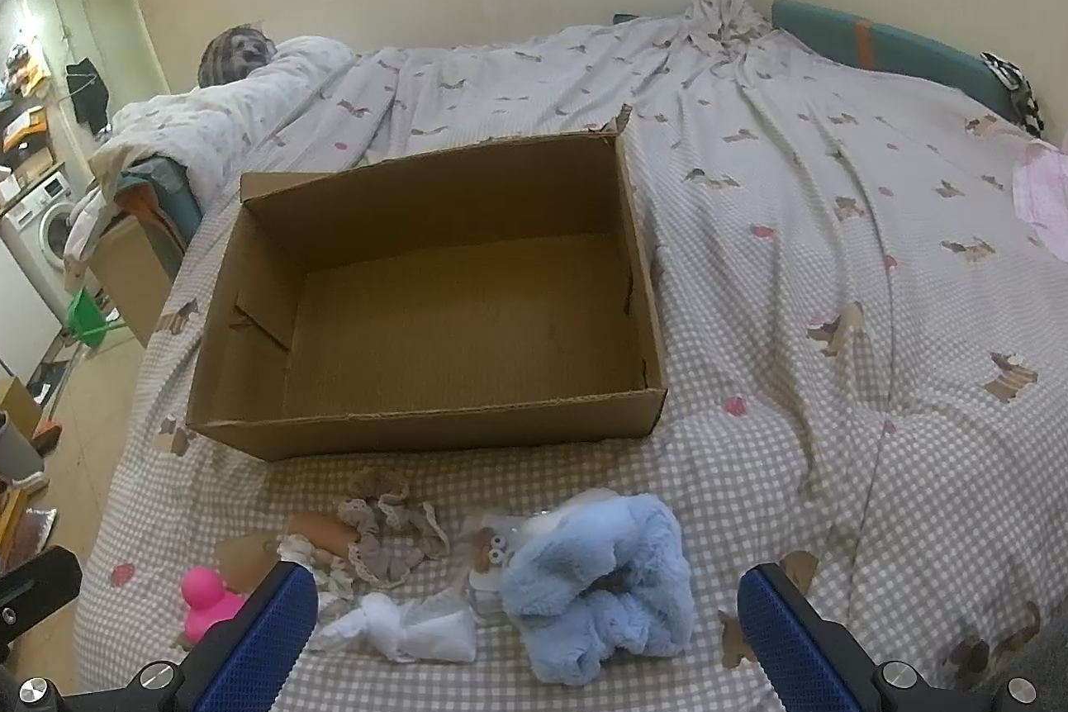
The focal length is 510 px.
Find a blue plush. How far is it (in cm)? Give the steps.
Position in the image: (591, 587)
Endpoints: (511, 618), (686, 561)
Size in the image = √((686 - 511)² + (618 - 561)²) = 184 px
True size ≈ 8.3 cm
Distance = focal length × true size / size in the image = 510 × 8.3 / 184 = 23.0 cm
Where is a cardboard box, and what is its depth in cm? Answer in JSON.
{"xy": [467, 296], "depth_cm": 38.1}
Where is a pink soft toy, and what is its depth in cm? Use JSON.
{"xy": [211, 602], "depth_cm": 24.7}
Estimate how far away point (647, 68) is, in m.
0.97
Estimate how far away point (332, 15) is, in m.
1.20
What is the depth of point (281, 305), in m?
0.38
